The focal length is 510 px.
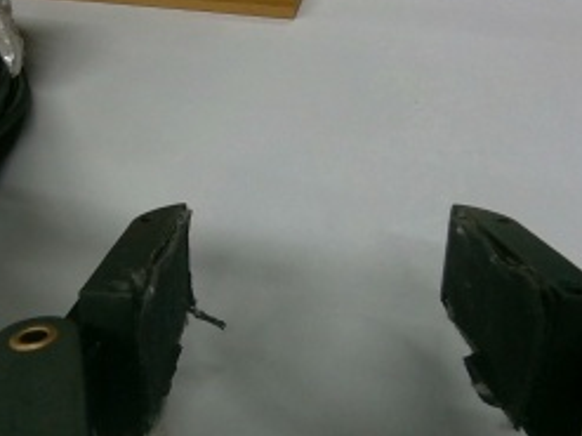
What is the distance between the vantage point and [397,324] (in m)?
0.123

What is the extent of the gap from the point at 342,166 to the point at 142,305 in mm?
95

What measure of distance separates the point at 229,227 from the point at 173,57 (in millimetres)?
80

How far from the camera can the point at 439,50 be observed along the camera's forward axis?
0.181m

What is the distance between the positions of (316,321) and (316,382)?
1.5cm

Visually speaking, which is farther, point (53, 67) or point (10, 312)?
point (53, 67)

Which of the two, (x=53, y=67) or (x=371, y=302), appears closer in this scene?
(x=371, y=302)

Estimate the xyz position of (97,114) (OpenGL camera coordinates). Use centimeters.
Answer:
(-6.5, 3.5, -16.9)

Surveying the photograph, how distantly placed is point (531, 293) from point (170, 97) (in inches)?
5.34

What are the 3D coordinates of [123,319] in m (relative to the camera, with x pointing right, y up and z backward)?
(-0.022, -0.013, -0.067)

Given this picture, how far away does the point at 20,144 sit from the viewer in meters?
0.163

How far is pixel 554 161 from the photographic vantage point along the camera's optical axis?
0.492 ft

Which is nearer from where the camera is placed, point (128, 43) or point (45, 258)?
point (45, 258)

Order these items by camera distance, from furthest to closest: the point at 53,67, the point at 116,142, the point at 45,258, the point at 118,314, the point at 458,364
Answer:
1. the point at 53,67
2. the point at 116,142
3. the point at 45,258
4. the point at 458,364
5. the point at 118,314

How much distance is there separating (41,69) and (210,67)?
64 millimetres

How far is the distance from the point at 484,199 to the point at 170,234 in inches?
3.70

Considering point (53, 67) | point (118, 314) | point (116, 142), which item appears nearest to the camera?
point (118, 314)

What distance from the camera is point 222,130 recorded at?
16.2 cm

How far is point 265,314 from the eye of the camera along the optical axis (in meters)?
0.126

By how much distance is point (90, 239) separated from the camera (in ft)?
0.461

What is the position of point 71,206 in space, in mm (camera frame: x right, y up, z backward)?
(-65, 3, -147)

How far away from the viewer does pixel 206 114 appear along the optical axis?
0.548 ft

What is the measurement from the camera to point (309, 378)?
0.116 meters
